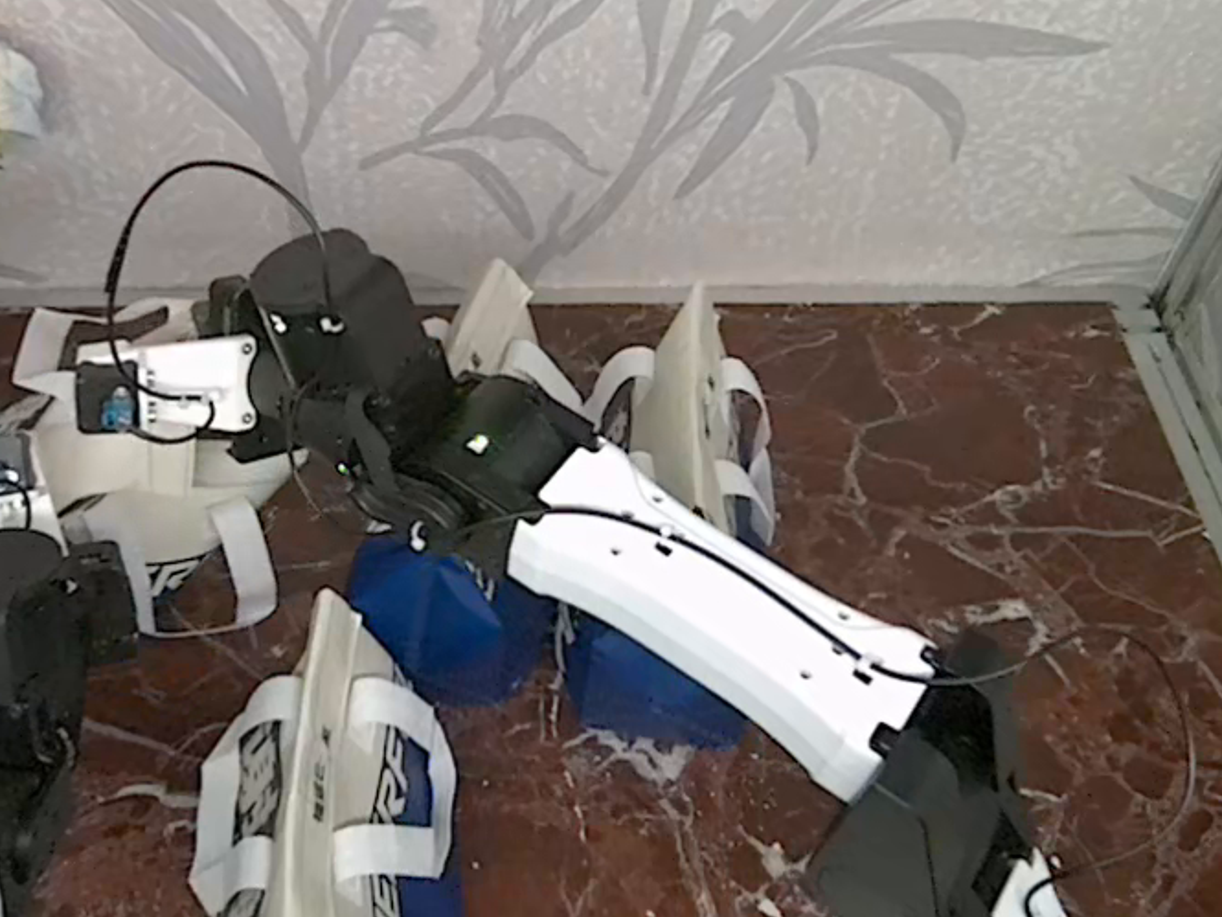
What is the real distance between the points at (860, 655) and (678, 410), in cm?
27.7
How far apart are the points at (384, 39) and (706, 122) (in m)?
0.279
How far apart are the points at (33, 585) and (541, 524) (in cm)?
23.4
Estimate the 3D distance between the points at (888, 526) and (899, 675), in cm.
54.7
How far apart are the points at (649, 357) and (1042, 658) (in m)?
0.397
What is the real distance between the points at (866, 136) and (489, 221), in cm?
33.2
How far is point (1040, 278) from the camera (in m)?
1.272
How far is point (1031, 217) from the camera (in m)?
1.216
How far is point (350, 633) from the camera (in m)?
0.746
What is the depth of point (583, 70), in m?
1.094
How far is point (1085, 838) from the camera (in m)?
0.912
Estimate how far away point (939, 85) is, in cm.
111.2
